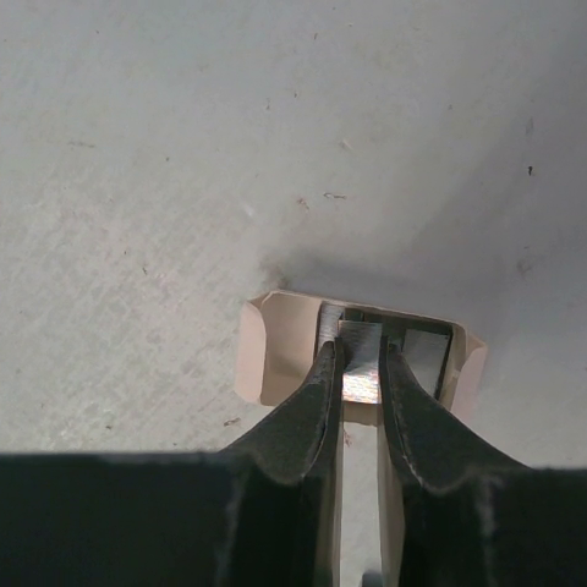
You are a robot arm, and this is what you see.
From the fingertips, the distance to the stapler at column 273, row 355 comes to 1.0 inches.
